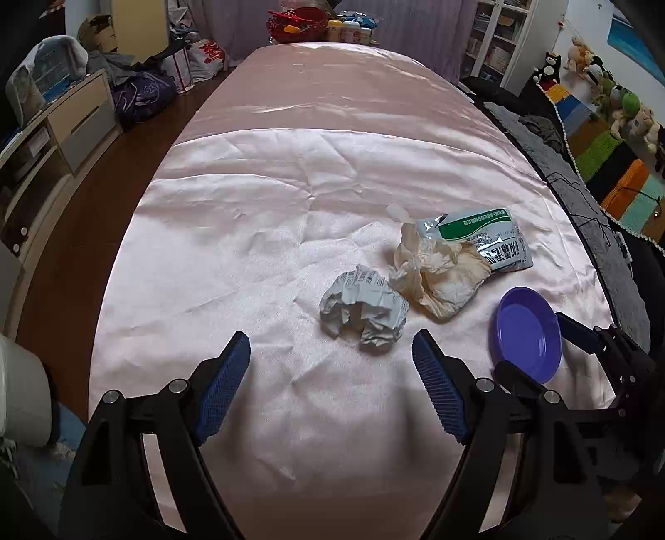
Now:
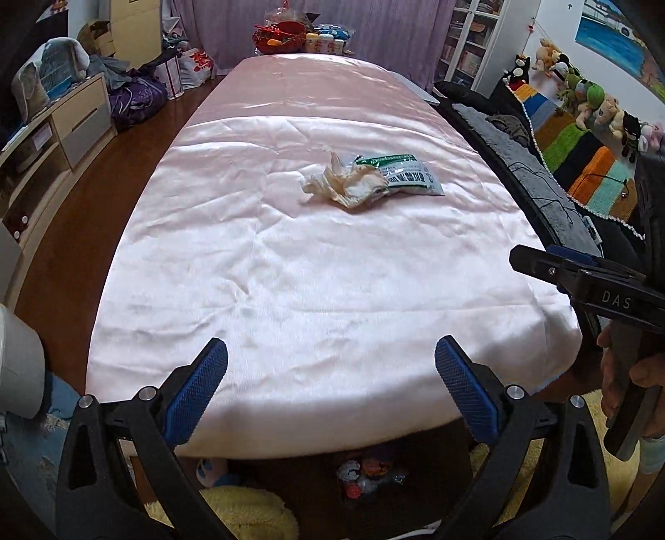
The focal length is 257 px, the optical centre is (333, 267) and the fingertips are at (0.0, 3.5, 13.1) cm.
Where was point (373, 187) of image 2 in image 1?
[474, 285]
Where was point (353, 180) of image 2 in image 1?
[445, 272]
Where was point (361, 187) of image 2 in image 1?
[458, 284]
